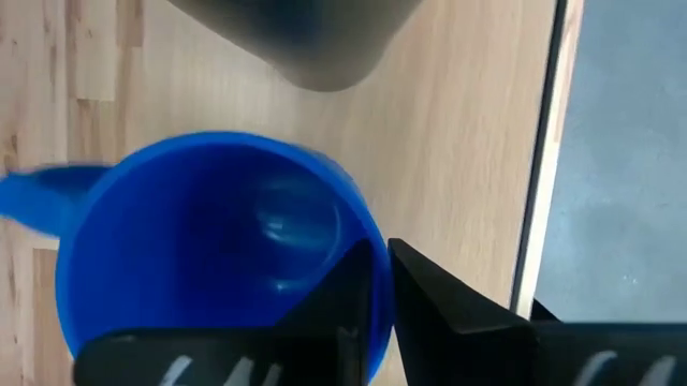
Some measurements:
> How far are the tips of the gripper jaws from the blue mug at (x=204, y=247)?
roughly 0.069m
